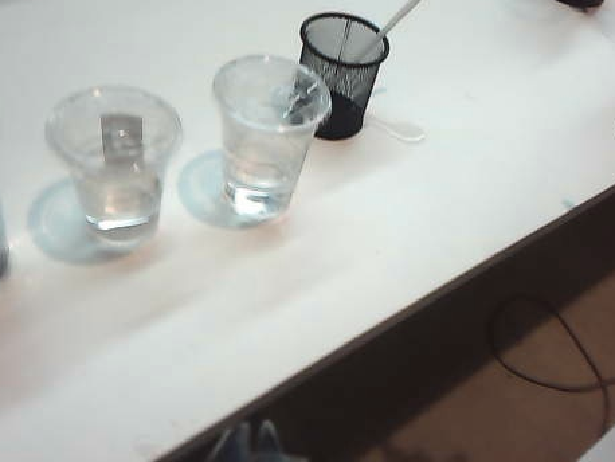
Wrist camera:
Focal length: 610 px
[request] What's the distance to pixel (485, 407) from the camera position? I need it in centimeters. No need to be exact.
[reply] 126 cm
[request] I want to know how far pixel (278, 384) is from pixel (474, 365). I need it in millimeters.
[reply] 944 mm
